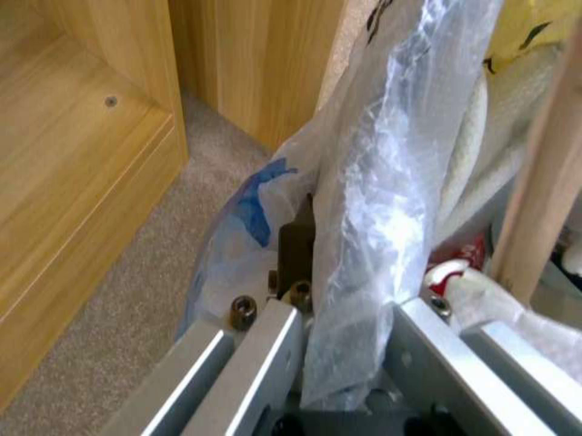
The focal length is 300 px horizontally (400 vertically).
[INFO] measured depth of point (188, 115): 49.3 cm
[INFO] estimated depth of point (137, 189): 37.0 cm
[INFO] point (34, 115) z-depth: 34.3 cm
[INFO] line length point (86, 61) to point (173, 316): 27.7 cm
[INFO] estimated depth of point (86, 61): 38.5 cm
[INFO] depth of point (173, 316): 37.3 cm
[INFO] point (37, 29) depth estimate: 39.0 cm
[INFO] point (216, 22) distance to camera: 41.2 cm
